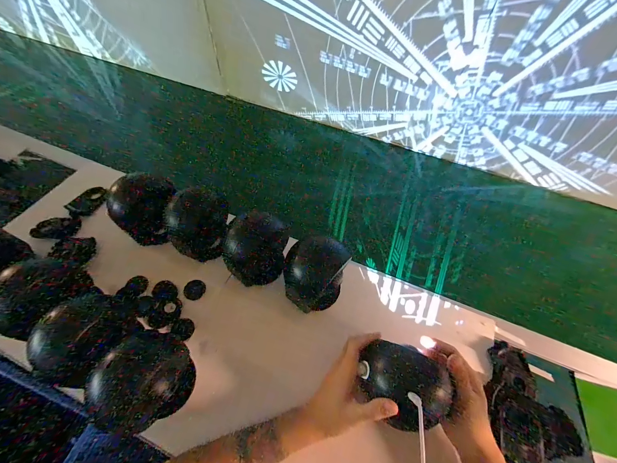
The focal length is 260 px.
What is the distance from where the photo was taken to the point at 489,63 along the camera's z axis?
0.536 metres

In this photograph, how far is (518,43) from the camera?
496 millimetres

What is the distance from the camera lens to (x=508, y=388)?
424 mm

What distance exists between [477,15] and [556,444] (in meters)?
0.726

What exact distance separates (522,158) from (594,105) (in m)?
0.151

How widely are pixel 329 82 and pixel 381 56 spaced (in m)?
0.144

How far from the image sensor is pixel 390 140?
74.7cm

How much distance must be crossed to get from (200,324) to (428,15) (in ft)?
2.395

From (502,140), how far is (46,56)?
65.66 inches

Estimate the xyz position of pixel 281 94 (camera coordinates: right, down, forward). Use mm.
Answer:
(-79, -401, 771)

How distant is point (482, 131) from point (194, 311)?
75.0 cm

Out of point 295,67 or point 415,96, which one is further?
point 295,67

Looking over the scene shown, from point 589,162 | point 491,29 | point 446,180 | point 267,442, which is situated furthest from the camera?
point 446,180

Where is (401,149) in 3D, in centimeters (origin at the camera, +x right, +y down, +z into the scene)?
(27.4, -24.1, 77.5)

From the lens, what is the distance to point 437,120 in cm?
65.6

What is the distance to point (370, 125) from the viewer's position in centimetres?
73.7

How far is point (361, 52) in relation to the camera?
2.016 ft

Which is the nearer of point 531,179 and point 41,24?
point 531,179

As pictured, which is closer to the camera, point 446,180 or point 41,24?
point 446,180

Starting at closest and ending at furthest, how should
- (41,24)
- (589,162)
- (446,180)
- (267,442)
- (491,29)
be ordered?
(267,442), (491,29), (589,162), (446,180), (41,24)

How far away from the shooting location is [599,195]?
0.633 m

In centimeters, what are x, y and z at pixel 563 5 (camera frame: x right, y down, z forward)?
(42.6, -37.8, 44.1)

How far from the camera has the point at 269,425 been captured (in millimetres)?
359
